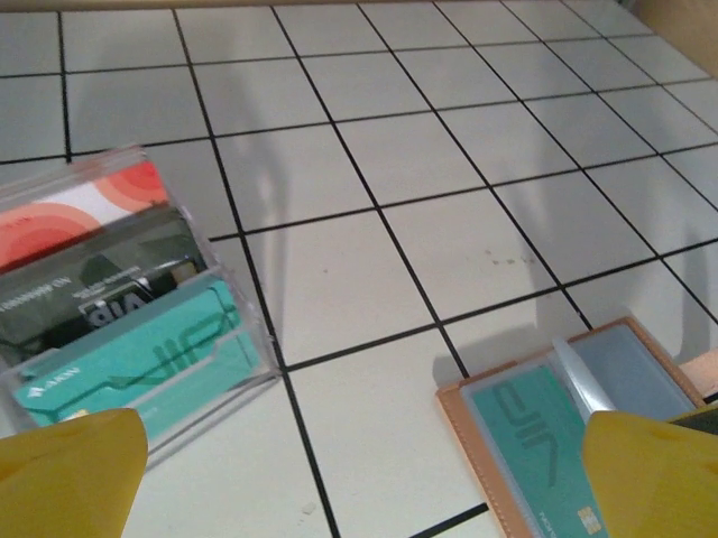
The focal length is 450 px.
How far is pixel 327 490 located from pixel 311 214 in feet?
0.582

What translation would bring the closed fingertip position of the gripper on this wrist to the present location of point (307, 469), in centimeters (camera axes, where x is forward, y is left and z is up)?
(12.5, 2.6, -6.4)

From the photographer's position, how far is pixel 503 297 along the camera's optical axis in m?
0.297

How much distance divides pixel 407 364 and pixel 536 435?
0.257 ft

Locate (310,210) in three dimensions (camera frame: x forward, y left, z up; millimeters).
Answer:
(316, 33, 44)

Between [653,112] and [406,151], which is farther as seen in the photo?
[653,112]

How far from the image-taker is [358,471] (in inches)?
8.72

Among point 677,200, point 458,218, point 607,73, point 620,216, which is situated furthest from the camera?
point 607,73

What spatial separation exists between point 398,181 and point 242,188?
11.8 centimetres

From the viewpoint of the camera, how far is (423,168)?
1.178 feet

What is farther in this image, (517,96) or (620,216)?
(517,96)

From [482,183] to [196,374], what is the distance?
262 mm

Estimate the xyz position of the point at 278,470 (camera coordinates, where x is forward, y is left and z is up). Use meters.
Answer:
(0.216, 0.038, -0.097)

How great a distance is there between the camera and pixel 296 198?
319mm

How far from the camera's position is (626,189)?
0.384m

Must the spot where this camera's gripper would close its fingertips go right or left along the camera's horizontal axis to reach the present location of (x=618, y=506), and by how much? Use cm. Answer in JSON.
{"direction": "right", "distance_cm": 4.8}

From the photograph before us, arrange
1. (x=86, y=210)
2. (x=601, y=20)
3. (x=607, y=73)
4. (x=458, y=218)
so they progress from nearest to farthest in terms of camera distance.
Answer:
(x=86, y=210)
(x=458, y=218)
(x=607, y=73)
(x=601, y=20)

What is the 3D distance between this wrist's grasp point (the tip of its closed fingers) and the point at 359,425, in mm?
149

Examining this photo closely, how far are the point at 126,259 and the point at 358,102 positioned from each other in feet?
0.871

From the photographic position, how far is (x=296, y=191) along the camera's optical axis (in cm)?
32.4

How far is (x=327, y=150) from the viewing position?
0.353m

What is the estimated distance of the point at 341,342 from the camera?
0.261m

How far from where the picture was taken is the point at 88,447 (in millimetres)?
76

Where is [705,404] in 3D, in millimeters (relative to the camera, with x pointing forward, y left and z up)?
(269, -214, -81)

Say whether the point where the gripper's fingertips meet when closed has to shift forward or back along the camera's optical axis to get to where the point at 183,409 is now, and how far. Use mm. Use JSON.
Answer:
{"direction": "forward", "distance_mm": 117}

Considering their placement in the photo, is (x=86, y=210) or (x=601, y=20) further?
(x=601, y=20)

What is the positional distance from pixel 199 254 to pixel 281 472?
0.378ft
